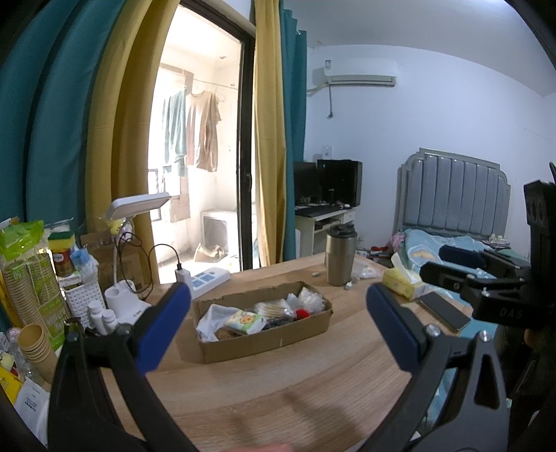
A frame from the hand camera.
[request] How far does the point at [287, 340] lie from the point of view of this shot, in m?
[reply] 0.359 metres
[request] what depth is the point at [166, 102] at
I need it in m.
[reply] 1.450 metres
[request] Is the point at [317, 163] located more distant from the camera compared to the point at [397, 370]? (yes/no)
[reply] yes
